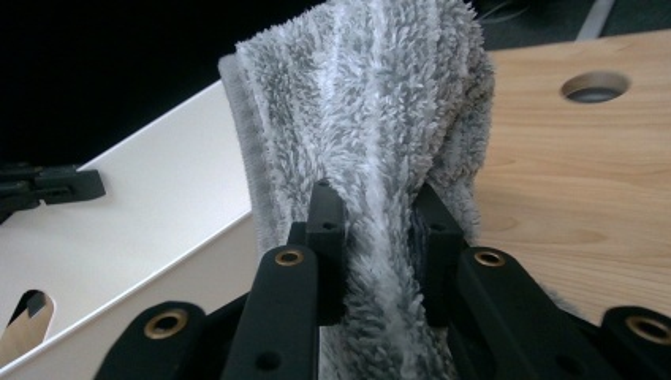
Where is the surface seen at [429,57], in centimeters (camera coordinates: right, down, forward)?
(2.5, -3.4, 9.0)

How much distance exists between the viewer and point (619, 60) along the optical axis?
0.318 meters

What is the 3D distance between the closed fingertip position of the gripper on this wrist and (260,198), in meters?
0.035

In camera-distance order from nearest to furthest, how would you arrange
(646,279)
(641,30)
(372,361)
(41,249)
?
(372,361) → (646,279) → (41,249) → (641,30)

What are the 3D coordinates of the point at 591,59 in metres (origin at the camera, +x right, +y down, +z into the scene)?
(0.253, -0.129, 0.337)

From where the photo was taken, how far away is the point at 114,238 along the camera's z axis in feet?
0.992

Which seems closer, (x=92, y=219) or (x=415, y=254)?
(x=415, y=254)

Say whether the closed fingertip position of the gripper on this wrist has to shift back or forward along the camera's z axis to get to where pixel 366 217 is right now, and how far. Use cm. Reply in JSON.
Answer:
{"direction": "back", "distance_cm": 2.7}

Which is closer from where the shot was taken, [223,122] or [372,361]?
[372,361]

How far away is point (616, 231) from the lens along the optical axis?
8.47 inches

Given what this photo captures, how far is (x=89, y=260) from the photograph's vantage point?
0.301 metres

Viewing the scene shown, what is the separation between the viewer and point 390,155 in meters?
0.088

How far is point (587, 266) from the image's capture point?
20.8 cm

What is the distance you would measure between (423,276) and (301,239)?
0.031 meters

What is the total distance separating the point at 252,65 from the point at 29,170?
0.879 ft

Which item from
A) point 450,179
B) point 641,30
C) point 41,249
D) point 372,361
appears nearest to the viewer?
point 372,361

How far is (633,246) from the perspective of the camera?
20.5cm

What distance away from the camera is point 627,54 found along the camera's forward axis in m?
0.320

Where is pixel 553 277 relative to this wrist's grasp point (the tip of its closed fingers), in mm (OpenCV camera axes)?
(126, 48, 100)

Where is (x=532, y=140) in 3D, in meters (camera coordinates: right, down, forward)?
(0.171, -0.043, 0.297)

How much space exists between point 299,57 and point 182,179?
0.723 feet

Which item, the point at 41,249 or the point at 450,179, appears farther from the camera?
the point at 41,249

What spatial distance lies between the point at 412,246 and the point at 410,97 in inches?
1.50

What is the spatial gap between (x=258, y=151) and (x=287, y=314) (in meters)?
0.077

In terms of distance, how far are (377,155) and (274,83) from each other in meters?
0.054

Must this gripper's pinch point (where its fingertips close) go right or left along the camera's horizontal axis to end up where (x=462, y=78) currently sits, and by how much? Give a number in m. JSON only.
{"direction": "right", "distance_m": 0.026}

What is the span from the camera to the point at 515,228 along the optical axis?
0.805ft
